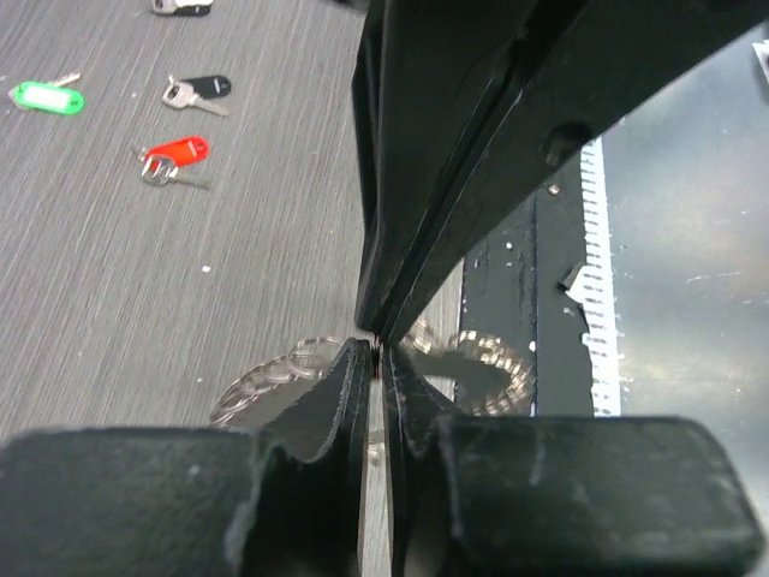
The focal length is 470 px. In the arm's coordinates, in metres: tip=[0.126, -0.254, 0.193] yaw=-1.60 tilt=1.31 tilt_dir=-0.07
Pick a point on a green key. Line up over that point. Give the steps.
Green key: pixel (33, 95)
Going straight down, the gripper lands at: (375, 348)
Offset right in the image ≈ -0.248 m
Offset up in the image ≈ 0.247 m
Image right, in the arm's axes = (cos(yaw), sin(yaw)) = (cos(-1.60), sin(-1.60)) = (-0.029, -1.000)
Image up, in the arm's axes = (-sin(yaw), cos(yaw)) = (1.000, -0.029)
Move = offset right × image right + offset up × image up = -0.248 × (-0.029, -1.000) + 0.247 × (1.000, -0.029) = (0.254, 0.241) m
Target = tip + move = (0.126, -0.254) + (0.254, 0.241) = (0.380, -0.013) m
Length of the move = √(0.254² + 0.241²) = 0.350 m
Lined up before the move (within 0.02 m)? 0.350 ≥ 0.02, so no
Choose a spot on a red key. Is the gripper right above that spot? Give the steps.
Red key: pixel (188, 150)
Going straight down, the gripper lands at: (375, 348)
Offset right in the image ≈ -0.128 m
Offset up in the image ≈ 0.210 m
Image right, in the arm's axes = (cos(yaw), sin(yaw)) = (cos(-1.60), sin(-1.60)) = (-0.029, -1.000)
Image up, in the arm's axes = (-sin(yaw), cos(yaw)) = (1.000, -0.029)
Move = offset right × image right + offset up × image up = -0.128 × (-0.029, -1.000) + 0.210 × (1.000, -0.029) = (0.214, 0.122) m
Target = tip + move = (0.126, -0.254) + (0.214, 0.122) = (0.340, -0.132) m
Length of the move = √(0.214² + 0.122²) = 0.246 m
Lined up (within 0.02 m)? 0.246 ≥ 0.02, so no
